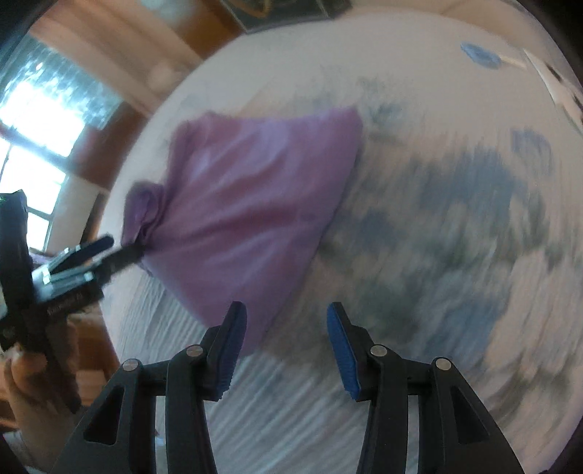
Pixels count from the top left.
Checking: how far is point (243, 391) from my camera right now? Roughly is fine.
Roughly 15 cm from the viewpoint.
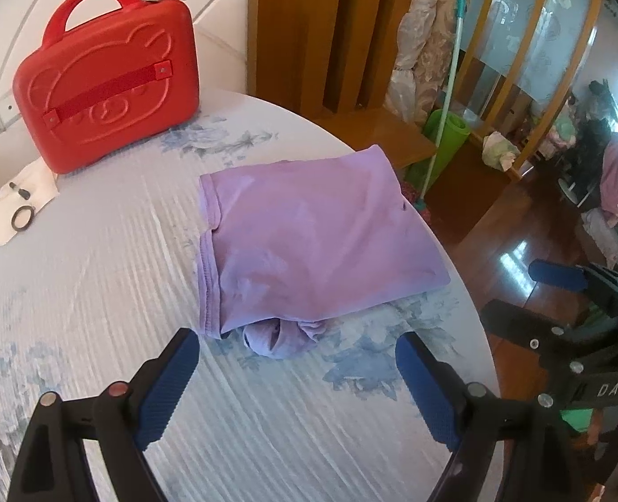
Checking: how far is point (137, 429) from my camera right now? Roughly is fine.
Roughly 5 cm from the viewpoint.
